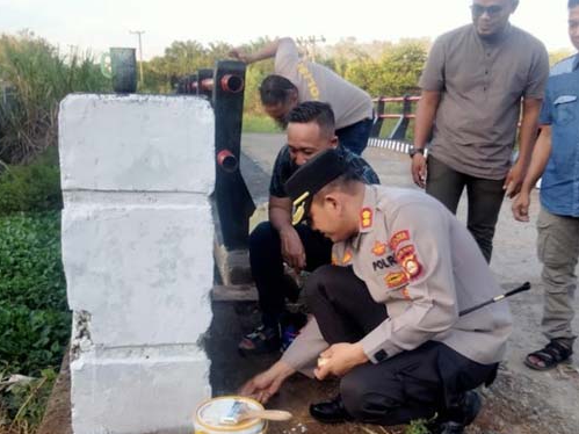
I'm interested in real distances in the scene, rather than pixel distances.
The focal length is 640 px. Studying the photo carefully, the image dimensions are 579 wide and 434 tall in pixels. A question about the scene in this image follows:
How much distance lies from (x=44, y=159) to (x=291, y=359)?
22.2 ft

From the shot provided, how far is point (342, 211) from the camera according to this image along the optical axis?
217cm

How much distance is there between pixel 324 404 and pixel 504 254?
11.6ft

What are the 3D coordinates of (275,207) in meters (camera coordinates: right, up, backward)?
(-0.07, 0.05, -3.10)

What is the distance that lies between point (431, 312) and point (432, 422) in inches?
19.7

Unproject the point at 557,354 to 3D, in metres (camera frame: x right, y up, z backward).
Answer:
(1.37, -0.70, -3.21)

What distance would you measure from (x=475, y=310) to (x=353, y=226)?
0.51 metres

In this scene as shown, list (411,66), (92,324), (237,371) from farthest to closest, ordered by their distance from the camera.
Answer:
(411,66)
(237,371)
(92,324)

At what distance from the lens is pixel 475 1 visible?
127 inches

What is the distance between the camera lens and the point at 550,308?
3261 millimetres

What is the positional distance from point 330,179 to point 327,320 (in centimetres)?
60

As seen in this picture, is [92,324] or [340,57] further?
[340,57]

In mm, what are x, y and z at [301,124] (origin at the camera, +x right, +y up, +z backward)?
(50, 393, -2739)

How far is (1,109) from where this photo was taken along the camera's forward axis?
916 centimetres

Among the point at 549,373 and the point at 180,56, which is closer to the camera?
the point at 549,373

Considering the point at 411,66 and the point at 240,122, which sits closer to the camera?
the point at 240,122

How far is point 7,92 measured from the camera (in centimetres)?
912

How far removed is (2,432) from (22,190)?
17.8 ft

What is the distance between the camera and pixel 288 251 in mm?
2963

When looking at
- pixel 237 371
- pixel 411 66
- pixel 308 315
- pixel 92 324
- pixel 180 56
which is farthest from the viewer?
pixel 180 56

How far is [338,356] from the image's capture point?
2.14 m

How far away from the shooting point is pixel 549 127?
10.5ft

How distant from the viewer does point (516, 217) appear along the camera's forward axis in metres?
3.34
